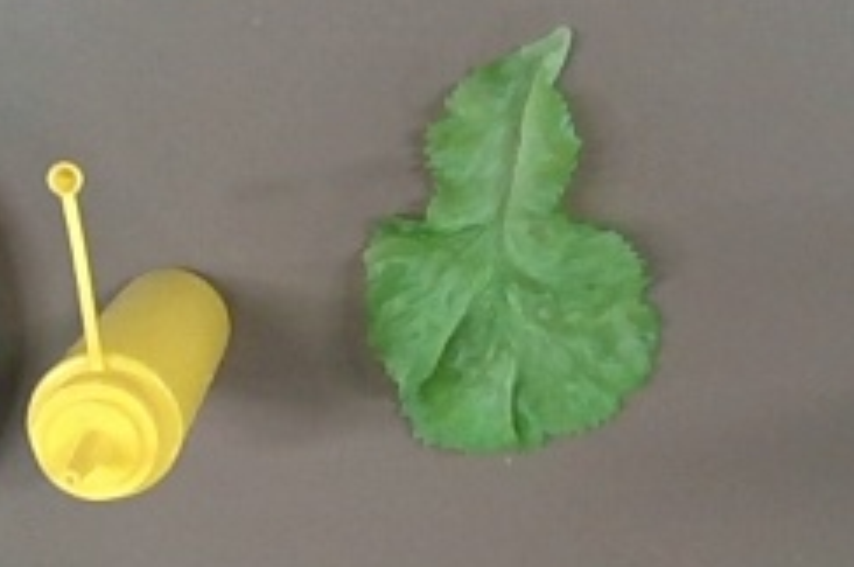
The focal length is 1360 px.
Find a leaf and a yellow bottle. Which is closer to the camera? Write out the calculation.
Leaf: pixel (512, 313), depth ≈ 53.5 cm
Yellow bottle: pixel (113, 407), depth ≈ 40.4 cm
Comparison: 40.4 < 53.5
Closer to the camera: yellow bottle
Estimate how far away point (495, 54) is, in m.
0.528
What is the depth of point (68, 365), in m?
0.416
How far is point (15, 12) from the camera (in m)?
0.520
